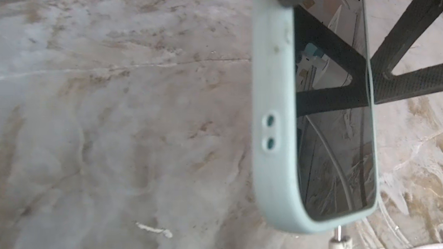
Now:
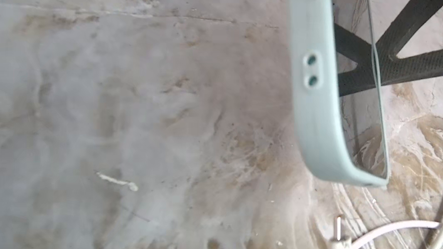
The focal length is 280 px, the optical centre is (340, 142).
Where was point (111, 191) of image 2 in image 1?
[149, 240]
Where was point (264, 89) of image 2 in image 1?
hidden
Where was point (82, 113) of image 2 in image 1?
[120, 166]
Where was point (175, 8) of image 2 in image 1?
[196, 53]
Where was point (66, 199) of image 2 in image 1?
out of view
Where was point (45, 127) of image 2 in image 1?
[89, 184]
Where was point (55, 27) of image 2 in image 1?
[92, 86]
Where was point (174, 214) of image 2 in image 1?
out of view
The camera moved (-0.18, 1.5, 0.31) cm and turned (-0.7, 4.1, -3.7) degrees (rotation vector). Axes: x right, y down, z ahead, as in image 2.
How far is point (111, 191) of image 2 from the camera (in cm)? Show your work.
Same point in image 1: (149, 240)
Lens distortion: small, but non-square pixels can throw off triangulation
Depth ≈ 12.0 cm
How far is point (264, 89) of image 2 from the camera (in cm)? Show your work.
Same point in image 1: hidden, so can't triangulate
Depth ≈ 17.7 cm
